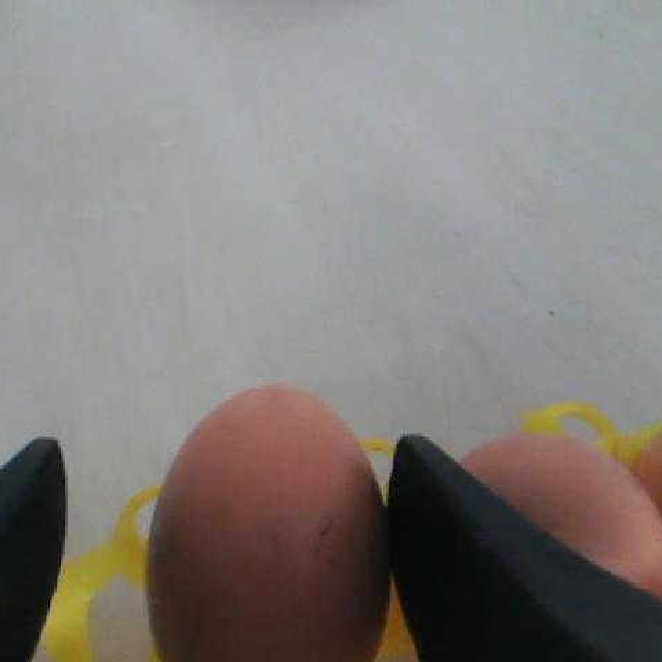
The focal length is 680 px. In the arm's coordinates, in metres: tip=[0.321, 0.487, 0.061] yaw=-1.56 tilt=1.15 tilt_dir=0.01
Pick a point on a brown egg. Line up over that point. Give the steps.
Brown egg: pixel (268, 524)
Going straight down, the gripper lands at: (227, 483)
Error right in the image ~ 0.006 m
Error up in the image ~ -0.015 m
Image right, in the arm's axes = (cos(yaw), sin(yaw)) = (cos(-1.56), sin(-1.56)) = (0.011, -1.000)
Image up, in the arm's axes = (-sin(yaw), cos(yaw)) = (1.000, 0.011)
Move = error right * image right + error up * image up = 0.006 * (0.011, -1.000) + (-0.015) * (1.000, 0.011) = (-0.015, -0.006) m
New position = tip + move = (0.321, 0.487) + (-0.015, -0.006) = (0.306, 0.481) m
Distance to move = sqrt((-0.015)**2 + (-0.006)**2) = 0.016 m
Lined up before moving (within 0.02 m)? 0.016 < 0.02, so yes
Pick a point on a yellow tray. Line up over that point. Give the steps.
Yellow tray: pixel (72, 600)
Going straight down, the gripper lands at: (227, 483)
Error right in the image ~ -0.031 m
Error up in the image ~ -0.005 m
Image right, in the arm's axes = (cos(yaw), sin(yaw)) = (cos(-1.56), sin(-1.56)) = (0.011, -1.000)
Image up, in the arm's axes = (-sin(yaw), cos(yaw)) = (1.000, 0.011)
Move = error right * image right + error up * image up = -0.031 * (0.011, -1.000) + (-0.005) * (1.000, 0.011) = (-0.005, 0.031) m
New position = tip + move = (0.321, 0.487) + (-0.005, 0.031) = (0.316, 0.518) m
Distance to move = sqrt((-0.005)**2 + 0.031**2) = 0.031 m
Lined up before moving (within 0.02 m)? 0.031 >= 0.02, so no
